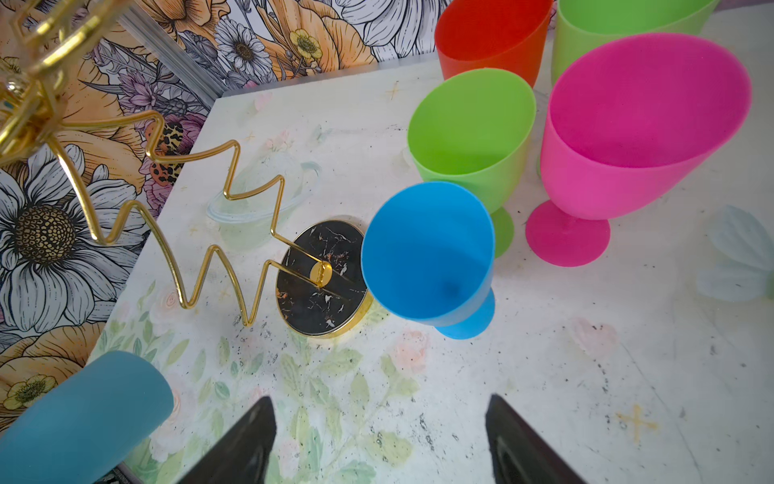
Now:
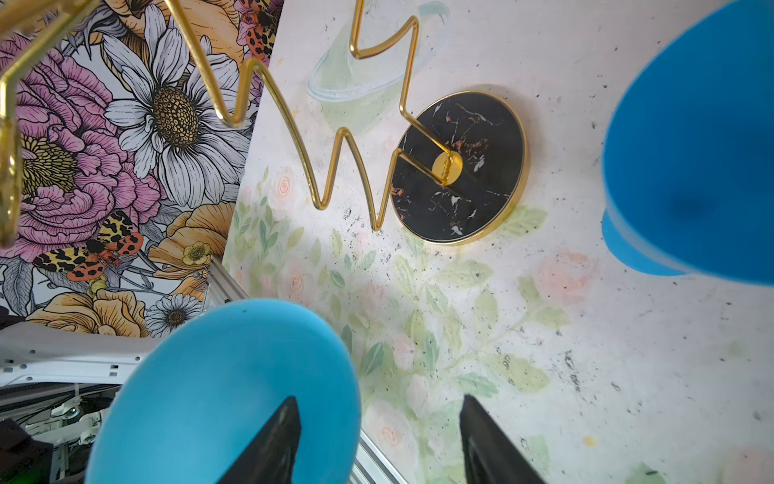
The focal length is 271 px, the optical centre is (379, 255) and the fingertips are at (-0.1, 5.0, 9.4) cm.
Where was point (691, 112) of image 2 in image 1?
[418, 236]
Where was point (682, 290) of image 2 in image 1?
[476, 347]
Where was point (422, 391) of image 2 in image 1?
out of view
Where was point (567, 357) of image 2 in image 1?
[421, 421]
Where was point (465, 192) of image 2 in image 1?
[335, 291]
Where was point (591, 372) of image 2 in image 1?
[439, 429]
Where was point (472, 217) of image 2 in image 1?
[341, 311]
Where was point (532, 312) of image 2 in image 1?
[393, 386]
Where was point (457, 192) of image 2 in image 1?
[329, 291]
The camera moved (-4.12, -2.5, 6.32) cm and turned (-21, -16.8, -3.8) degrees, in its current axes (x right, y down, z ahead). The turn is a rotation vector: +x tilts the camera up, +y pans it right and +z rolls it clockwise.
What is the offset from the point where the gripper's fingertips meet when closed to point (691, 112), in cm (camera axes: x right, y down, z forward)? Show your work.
In image 1: (418, 236)
Lens distortion: small
With the camera's turn undone = (418, 236) rotated by (21, 16.8, 3.8) degrees = (521, 127)
Parallax in x = 521 - 691 = -170 px
Pixels from centre = 521 - 379 = 142 px
Depth = (focal length · move right - pixels from centre · move ahead) / parallax = (271 · (-4.12) - 142 · 6.32) / (-170) = (-1116.52 - 897.44) / (-170) = -2013.96 / (-170) = 11.8 cm
Right of the camera ≈ 13.6 cm
Down from the camera ≈ -5.9 cm
Offset = (right, down, depth) - fingertips = (13.6, -5.9, 11.8) - (-0.1, 5.0, 9.4) = (13.7, -10.9, 2.4) cm
Between the fingers? no
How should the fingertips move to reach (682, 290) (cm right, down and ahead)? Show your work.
In image 1: (476, 347)
Lens distortion: small
With the camera's turn undone = (476, 347) rotated by (21, 16.8, 3.8) degrees = (566, 259)
Parallax in x = 566 - 682 = -116 px
Pixels from centre = 566 - 379 = 187 px
Depth = (focal length · move right - pixels from centre · move ahead) / parallax = (271 · (-4.12) - 187 · 6.32) / (-116) = (-1116.52 - 1181.84) / (-116) = -2298.36 / (-116) = 19.8 cm
Right of the camera ≈ 22.2 cm
Down from the camera ≈ 2.3 cm
Offset = (right, down, depth) - fingertips = (22.2, 2.3, 19.8) - (-0.1, 5.0, 9.4) = (22.3, -2.7, 10.4) cm
Between the fingers? no
